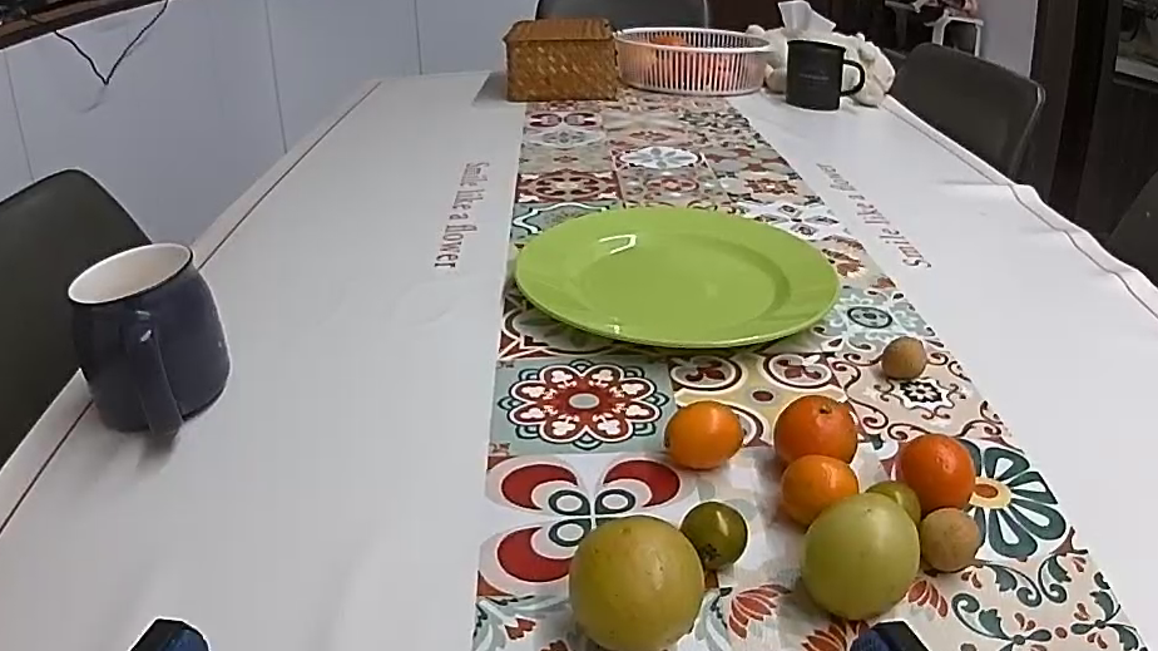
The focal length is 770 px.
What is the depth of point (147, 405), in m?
0.37
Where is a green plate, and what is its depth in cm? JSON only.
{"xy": [676, 277], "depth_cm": 53.1}
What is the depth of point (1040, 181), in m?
1.80
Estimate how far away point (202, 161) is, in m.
1.58
